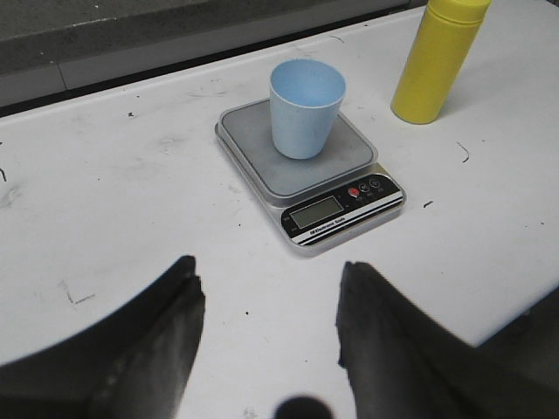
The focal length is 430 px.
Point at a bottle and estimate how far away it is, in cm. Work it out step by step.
Position in the image: (451, 22)
Opposite edges: (412, 45), (460, 66)
Apparent size = sqrt((460 - 412)^2 + (66 - 45)^2) = 52 px
Real size ≈ 6.1 cm
Depth = focal length * real size / apparent size = 430 * 6.1 / 52 = 50.4 cm
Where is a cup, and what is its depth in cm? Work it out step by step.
Position in the image: (307, 87)
Opposite edges: (307, 59), (307, 158)
Apparent size = 158 - 59 = 99 px
Real size ≈ 10.0 cm
Depth = focal length * real size / apparent size = 430 * 10.0 / 99 = 43.4 cm
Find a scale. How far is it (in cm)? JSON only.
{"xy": [330, 196], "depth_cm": 45.0}
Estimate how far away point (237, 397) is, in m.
0.340
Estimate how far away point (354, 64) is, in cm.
65.4
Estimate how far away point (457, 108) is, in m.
0.601
